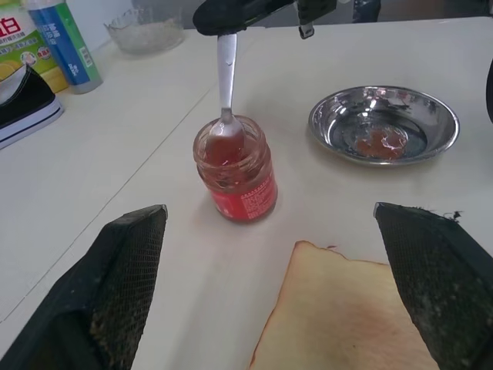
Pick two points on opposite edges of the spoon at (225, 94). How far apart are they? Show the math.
Real span ≈ 9.2 cm
Edges: (225, 35), (225, 164)
Apparent span = 164 - 35 = 129 px
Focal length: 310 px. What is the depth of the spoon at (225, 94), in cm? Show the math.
Depth = focal length · real span / apparent span = 310 · 9.2 / 129 = 22.1 cm
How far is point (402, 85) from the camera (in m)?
0.39
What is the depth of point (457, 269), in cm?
6.3
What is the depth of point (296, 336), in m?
0.18
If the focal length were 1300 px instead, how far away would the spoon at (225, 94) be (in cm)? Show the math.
Depth = focal length · real span / apparent span = 1300 · 9.2 / 129 = 92.7 cm
